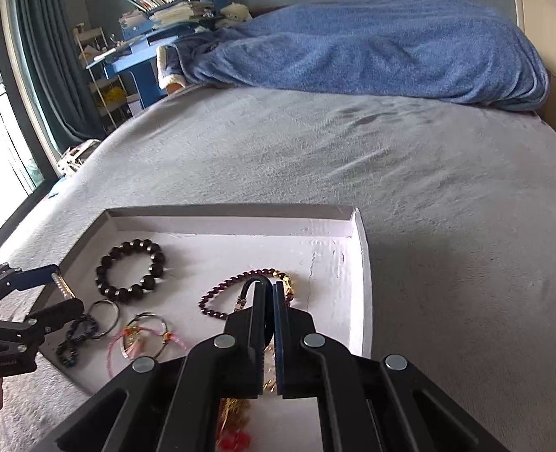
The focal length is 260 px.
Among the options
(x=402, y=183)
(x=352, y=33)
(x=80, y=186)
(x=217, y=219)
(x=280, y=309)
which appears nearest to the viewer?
(x=280, y=309)

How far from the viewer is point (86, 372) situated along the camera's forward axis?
150mm

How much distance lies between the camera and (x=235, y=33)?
889mm

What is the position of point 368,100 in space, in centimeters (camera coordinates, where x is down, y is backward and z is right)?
(-31.8, -57.4, 23.3)

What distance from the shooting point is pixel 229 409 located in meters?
0.127

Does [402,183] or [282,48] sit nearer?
[402,183]

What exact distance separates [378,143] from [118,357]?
0.429 meters

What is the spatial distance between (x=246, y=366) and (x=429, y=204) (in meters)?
0.267

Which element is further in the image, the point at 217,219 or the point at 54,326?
the point at 217,219

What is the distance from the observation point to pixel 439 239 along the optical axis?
0.216 metres

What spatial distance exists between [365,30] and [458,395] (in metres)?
0.945

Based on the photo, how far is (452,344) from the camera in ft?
0.462

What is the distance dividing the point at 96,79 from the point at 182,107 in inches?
61.90

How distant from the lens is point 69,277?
0.215 m

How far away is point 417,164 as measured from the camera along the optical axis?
0.319 metres

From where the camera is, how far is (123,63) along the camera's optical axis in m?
1.140

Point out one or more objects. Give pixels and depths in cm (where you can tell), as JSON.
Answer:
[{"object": "shallow white tray", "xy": [227, 209], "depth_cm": 23.5}, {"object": "black hair tie", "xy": [249, 285]}]

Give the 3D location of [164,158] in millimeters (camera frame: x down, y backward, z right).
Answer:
(-126, -438, -209)
